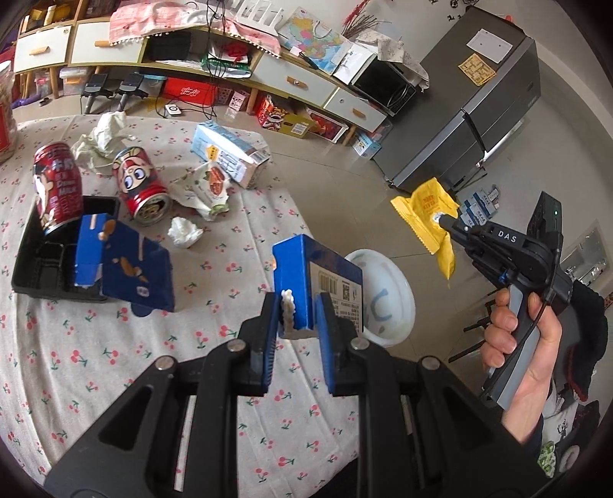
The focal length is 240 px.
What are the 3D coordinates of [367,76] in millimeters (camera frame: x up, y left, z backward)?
(931, -401, -1049)

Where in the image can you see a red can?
(58, 192)

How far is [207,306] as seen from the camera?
0.729 feet

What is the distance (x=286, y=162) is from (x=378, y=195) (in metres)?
0.680

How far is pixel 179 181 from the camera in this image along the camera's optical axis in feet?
0.899

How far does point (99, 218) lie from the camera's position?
0.142 meters

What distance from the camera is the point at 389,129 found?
155.8cm

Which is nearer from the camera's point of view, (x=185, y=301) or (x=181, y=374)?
(x=181, y=374)

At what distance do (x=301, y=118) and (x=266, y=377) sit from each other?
132.5 cm

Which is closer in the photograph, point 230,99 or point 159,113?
point 159,113

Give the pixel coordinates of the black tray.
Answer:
[27, 268]

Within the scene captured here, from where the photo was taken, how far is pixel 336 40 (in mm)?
1012

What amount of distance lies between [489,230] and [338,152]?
4.690ft

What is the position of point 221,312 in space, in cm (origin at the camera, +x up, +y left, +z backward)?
(-7.3, 7.8, -22.7)

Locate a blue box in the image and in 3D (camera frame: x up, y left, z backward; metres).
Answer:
(307, 276), at (-0.019, -0.006, -0.124)

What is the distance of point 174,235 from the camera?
231 mm

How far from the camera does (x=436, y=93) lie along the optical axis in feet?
3.980

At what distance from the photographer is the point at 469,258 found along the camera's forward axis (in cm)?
201.1

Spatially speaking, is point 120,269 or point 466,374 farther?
point 466,374

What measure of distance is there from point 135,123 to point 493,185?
3.903m
